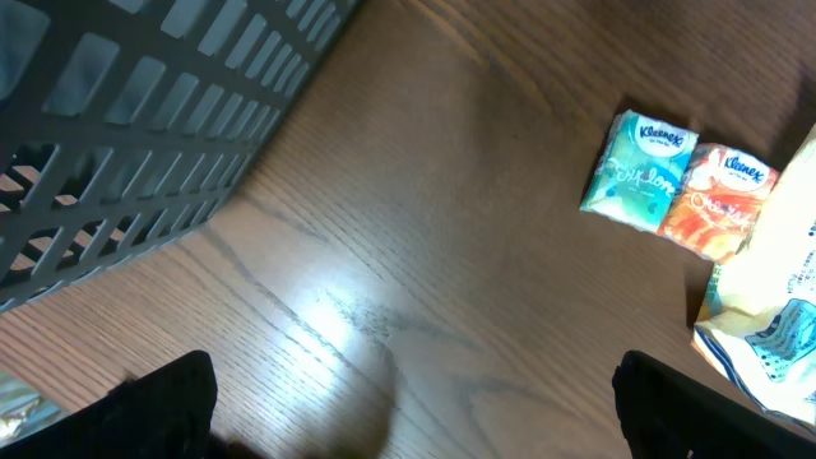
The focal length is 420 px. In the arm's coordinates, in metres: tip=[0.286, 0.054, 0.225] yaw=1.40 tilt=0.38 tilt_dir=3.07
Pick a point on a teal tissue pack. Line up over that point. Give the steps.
Teal tissue pack: at (638, 172)
Where the gripper would land: (420, 250)
Error right in the picture ≈ 0.150 m
Error up in the picture ≈ 0.061 m
Picture right, in the arm's axes = (cos(yaw), sin(yaw)) = (cos(1.40), sin(1.40)) = (0.170, 0.985)
Picture up, in the arm's axes = (-sin(yaw), cos(yaw)) = (-0.985, 0.170)
Move = error right × picture right + error up × picture up = 0.150 × (0.170, 0.985) + 0.061 × (-0.985, 0.170) = (-0.035, 0.158) m
Goal = tip + move = (0.286, 0.054) + (-0.035, 0.158) = (0.251, 0.212) m
Length of the move = √((-0.035)² + 0.158²) = 0.162 m
Lined up before the move (within 0.02 m)? 0.162 ≥ 0.02, so no
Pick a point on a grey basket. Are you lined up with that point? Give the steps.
Grey basket: at (128, 128)
Where the gripper would land: (420, 250)
Error right in the picture ≈ -0.110 m
Error up in the picture ≈ 0.066 m
Picture right, in the arm's axes = (cos(yaw), sin(yaw)) = (cos(1.40), sin(1.40)) = (0.170, 0.985)
Picture up, in the arm's axes = (-sin(yaw), cos(yaw)) = (-0.985, 0.170)
Move = error right × picture right + error up × picture up = -0.110 × (0.170, 0.985) + 0.066 × (-0.985, 0.170) = (-0.084, -0.097) m
Goal = tip + move = (0.286, 0.054) + (-0.084, -0.097) = (0.202, -0.043) m
Length of the move = √((-0.084)² + (-0.097)²) = 0.128 m
Lined up (within 0.02 m)? 0.128 ≥ 0.02, so no
